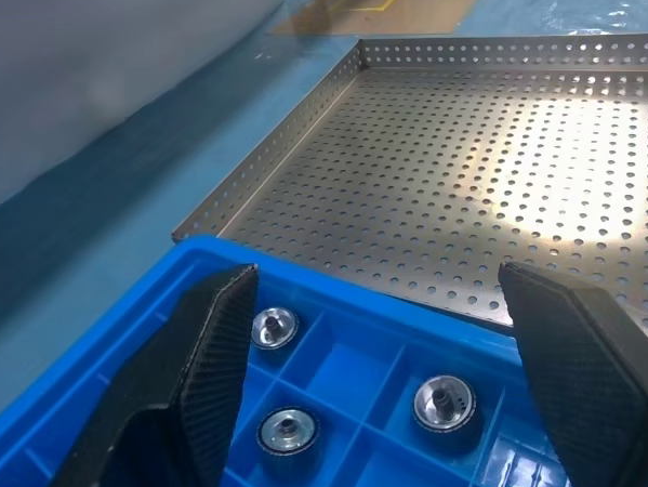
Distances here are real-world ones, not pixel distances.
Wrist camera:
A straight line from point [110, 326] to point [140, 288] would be 3.0 cm long.
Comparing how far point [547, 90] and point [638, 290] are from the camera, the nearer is point [638, 290].
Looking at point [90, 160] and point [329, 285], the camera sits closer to point [329, 285].
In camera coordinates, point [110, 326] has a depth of 26.8 cm.
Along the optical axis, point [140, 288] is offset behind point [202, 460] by 21.9 cm.
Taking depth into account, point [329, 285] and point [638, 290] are 20.2 cm apart.
